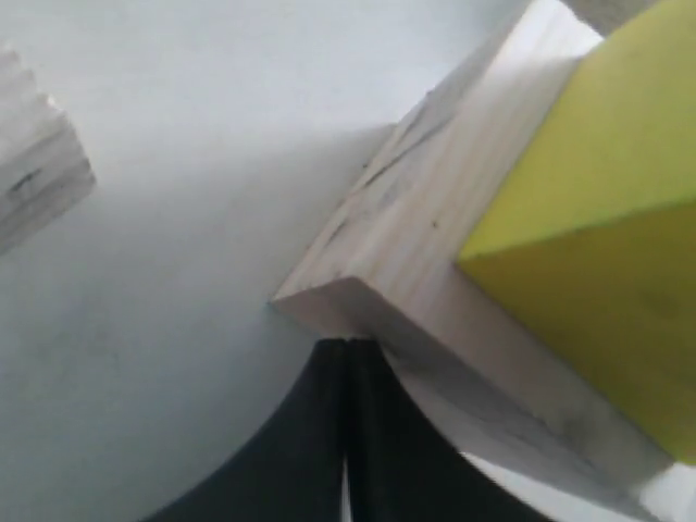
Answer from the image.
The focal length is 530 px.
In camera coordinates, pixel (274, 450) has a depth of 7.4 cm.
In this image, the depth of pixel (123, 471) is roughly 14.3 cm.
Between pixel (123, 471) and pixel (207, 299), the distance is 4.9 cm.
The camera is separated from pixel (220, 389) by 15.5 cm.
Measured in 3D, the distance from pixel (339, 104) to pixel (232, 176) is 4.6 cm.
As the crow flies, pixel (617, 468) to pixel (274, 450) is 6.3 cm.
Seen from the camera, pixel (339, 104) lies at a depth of 18.4 cm.
